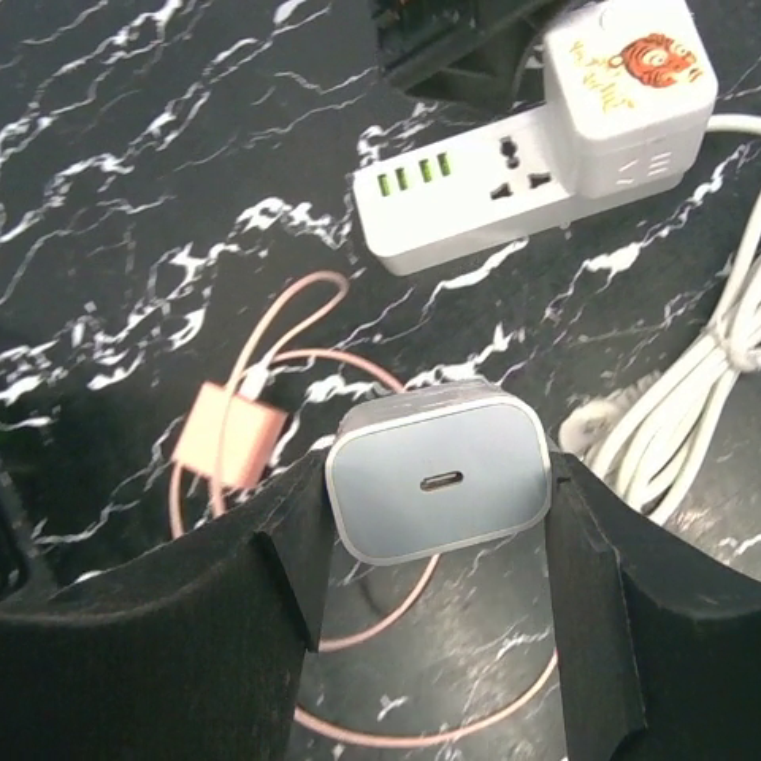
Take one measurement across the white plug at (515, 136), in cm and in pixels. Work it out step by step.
Physical size ≈ 17.1 cm
Endpoints: (354, 192), (710, 69)
Size in the image = √((710 − 354)² + (192 − 69)²) = 377 px
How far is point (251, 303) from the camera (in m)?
0.37
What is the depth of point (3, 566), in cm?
37.3
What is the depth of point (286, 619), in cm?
10.4
